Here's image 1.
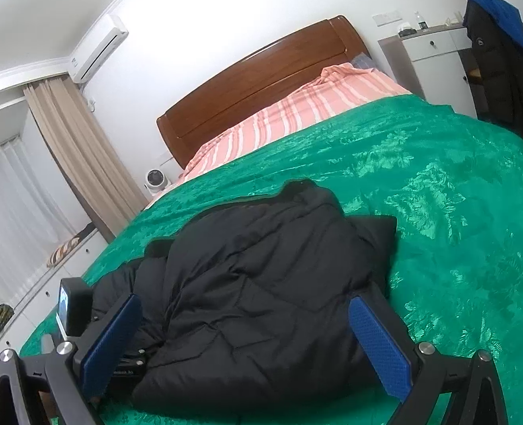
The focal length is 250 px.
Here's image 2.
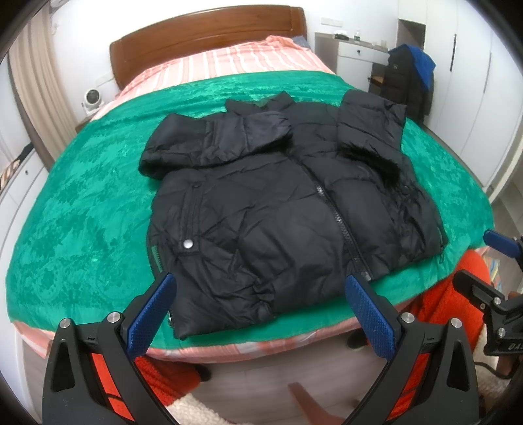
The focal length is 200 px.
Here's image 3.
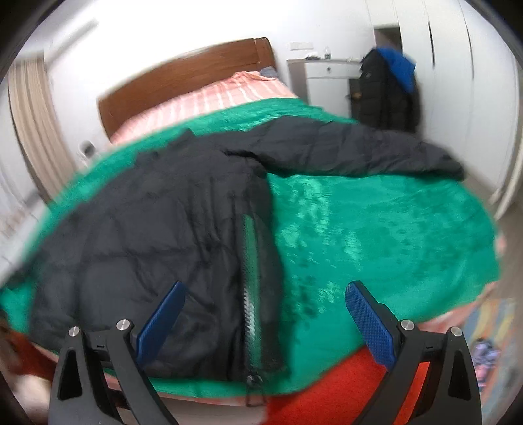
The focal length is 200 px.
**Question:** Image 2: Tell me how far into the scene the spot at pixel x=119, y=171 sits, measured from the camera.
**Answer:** 43 cm, roughly.

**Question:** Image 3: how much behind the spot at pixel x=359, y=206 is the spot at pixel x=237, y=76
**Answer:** Approximately 118 cm.

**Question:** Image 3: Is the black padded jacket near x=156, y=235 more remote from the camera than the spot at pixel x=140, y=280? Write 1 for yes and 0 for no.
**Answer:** 1

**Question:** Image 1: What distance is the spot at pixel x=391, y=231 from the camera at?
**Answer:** Roughly 23 cm from the viewpoint.

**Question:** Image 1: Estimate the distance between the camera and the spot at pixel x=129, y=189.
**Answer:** I'd estimate 238 cm.

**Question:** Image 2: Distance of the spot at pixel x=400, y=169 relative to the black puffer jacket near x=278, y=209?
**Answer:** I get 22 cm.

